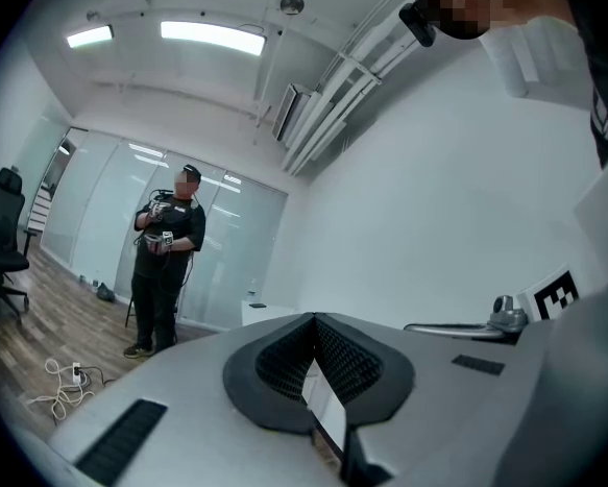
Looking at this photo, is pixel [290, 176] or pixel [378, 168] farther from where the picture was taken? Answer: pixel [290, 176]
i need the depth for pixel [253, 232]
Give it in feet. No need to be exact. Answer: 8
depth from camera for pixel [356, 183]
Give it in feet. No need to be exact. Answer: 4
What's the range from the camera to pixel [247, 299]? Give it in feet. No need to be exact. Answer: 4
